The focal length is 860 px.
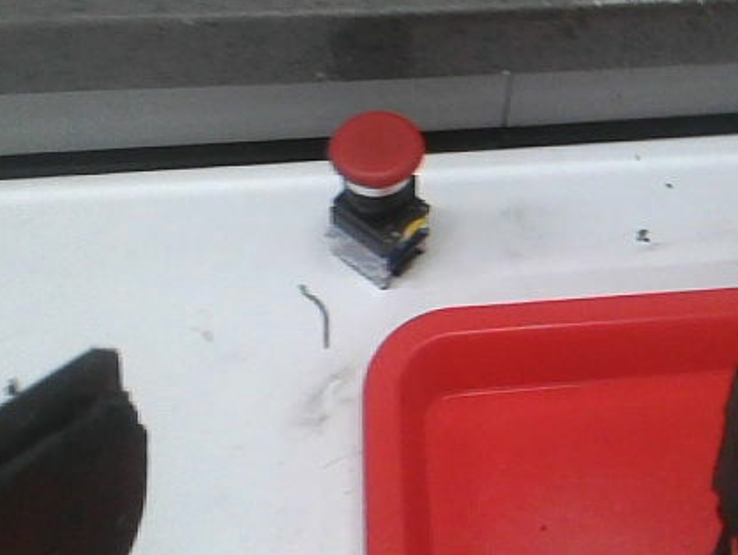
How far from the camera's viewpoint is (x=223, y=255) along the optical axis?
410 millimetres

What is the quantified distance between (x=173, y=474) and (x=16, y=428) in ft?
0.92

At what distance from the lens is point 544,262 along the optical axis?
15.66 inches

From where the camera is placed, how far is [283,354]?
1.242 ft

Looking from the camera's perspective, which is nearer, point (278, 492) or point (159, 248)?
point (278, 492)

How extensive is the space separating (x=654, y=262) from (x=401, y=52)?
0.15 meters

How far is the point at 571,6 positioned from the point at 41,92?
0.782ft

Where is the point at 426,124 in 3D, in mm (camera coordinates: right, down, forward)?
(29, -78, 439)

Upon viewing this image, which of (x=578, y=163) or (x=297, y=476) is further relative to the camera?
(x=578, y=163)

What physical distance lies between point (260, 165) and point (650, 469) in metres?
0.24

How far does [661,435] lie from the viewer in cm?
34.5

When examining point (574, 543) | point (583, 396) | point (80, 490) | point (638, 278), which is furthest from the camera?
point (638, 278)

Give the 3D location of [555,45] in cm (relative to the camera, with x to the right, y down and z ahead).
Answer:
(8.3, -10.4, 37.8)

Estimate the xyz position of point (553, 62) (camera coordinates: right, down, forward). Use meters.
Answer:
(0.085, -0.099, 0.388)

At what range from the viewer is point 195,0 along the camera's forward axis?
36.9 cm

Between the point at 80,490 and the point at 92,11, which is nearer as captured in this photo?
the point at 80,490

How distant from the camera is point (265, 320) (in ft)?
1.28

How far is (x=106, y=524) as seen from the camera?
95mm

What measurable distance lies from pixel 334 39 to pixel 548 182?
130 mm

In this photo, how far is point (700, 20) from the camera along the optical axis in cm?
36.9

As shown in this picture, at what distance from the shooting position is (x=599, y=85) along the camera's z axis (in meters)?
0.41

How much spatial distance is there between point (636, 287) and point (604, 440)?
7.8 cm

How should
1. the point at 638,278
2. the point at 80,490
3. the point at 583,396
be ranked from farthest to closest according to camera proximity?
the point at 638,278
the point at 583,396
the point at 80,490
